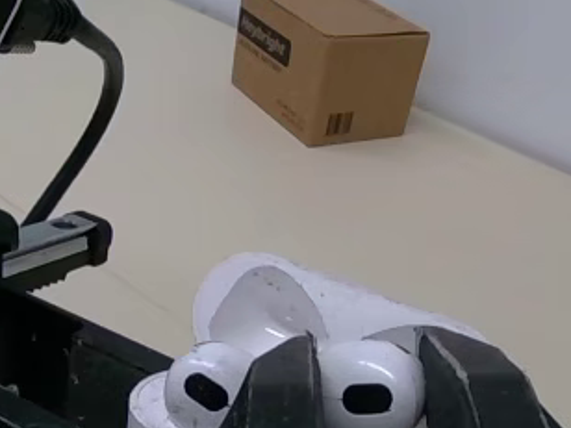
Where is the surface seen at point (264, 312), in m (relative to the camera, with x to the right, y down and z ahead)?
(-0.003, 0.016, 0.114)

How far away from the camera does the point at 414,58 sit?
2.129 ft

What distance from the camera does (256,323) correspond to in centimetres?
11.4

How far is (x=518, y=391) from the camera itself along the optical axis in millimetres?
75

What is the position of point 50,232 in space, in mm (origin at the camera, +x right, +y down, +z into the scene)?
(-57, 5, 180)

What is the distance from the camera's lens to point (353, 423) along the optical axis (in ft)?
0.291

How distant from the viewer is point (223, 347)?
0.341 feet

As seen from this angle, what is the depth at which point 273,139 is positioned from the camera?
0.628 m

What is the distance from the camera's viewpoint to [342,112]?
630 mm

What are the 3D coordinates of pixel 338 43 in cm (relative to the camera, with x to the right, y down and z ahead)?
(4.4, -13.8, 60.3)

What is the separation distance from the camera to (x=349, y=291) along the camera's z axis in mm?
113

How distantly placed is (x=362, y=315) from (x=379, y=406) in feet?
0.071

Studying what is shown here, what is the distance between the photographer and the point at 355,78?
0.623 m

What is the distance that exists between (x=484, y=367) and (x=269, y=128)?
1.886 ft
